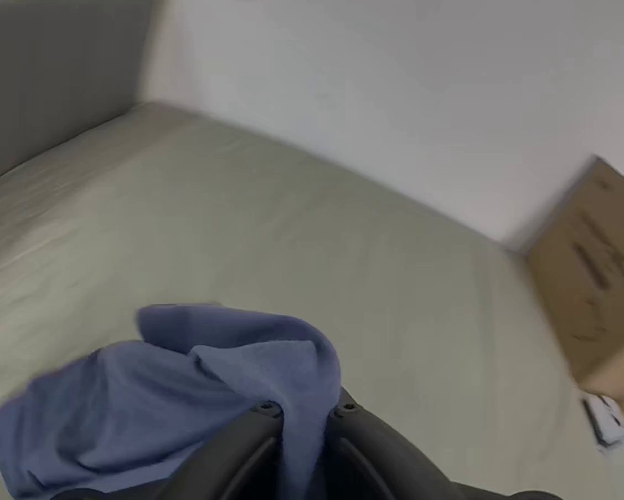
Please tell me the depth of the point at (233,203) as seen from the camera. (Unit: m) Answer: 0.651 m
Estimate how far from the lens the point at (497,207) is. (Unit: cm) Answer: 97.7 cm
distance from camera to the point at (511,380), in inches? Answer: 21.1 in
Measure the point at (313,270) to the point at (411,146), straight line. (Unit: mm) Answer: 574 mm
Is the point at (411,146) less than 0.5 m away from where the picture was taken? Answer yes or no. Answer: no
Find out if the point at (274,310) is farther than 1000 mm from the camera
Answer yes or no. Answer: no
